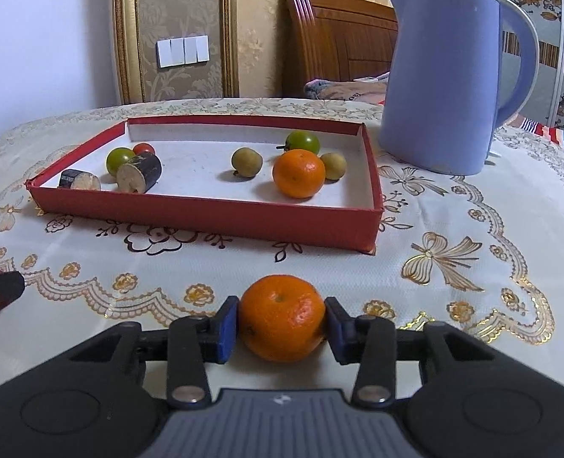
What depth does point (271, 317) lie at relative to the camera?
4.66 inches

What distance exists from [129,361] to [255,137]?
0.341 metres

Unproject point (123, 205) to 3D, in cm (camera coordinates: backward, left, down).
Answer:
(-22.8, 12.5, -1.8)

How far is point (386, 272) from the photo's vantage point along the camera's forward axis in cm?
20.2

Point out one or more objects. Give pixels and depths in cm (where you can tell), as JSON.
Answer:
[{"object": "orange mandarin", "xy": [282, 317], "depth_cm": 11.8}, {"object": "green tomato", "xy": [119, 160]}, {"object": "red tray", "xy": [214, 216], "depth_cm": 22.0}]

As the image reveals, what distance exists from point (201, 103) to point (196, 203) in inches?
17.02

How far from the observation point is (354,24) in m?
1.190

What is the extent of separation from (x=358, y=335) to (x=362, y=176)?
0.736ft

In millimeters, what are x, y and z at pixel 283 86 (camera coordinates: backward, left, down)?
(-1218, -6, -590)

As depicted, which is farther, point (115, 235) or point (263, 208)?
point (115, 235)

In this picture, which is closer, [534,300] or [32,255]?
[534,300]

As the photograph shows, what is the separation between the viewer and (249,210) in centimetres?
21.0

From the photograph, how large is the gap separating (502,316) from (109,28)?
110.4 cm

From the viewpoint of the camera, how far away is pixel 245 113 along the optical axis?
508mm

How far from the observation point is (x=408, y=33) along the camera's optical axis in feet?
0.981

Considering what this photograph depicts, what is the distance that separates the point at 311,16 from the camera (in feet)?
3.423

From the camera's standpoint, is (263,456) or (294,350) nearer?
(263,456)

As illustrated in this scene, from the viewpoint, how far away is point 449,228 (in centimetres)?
24.3
